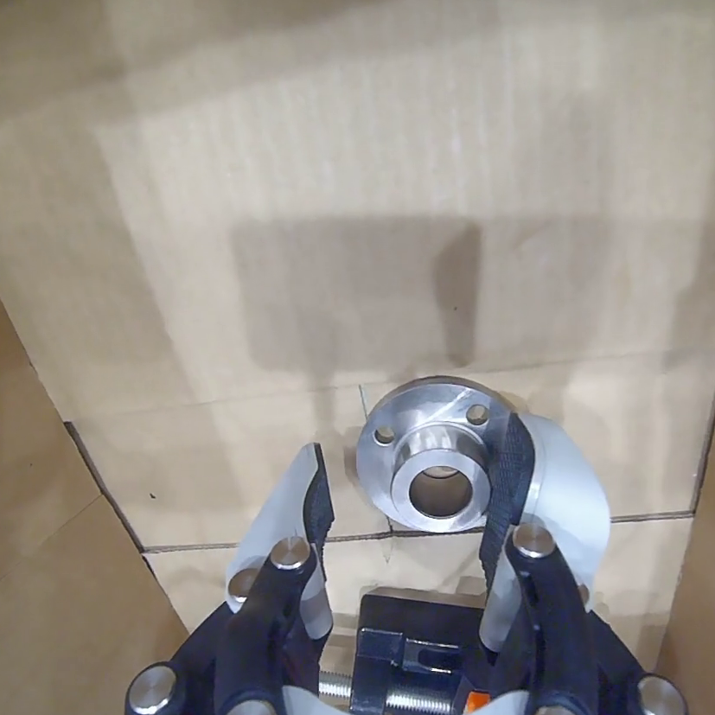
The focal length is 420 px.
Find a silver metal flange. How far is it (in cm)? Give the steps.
Pixel: (429, 439)
Edge pixels: (410, 528), (446, 377)
Size in pixels = √((446 − 410)² + (528 − 377)²) = 155 px
True size ≈ 4.8 cm
Distance = focal length × true size ÷ size in pixels = 420 × 4.8 ÷ 155 = 13.0 cm
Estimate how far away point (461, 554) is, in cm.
17.0
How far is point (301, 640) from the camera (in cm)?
7.8
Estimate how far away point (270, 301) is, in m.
0.12
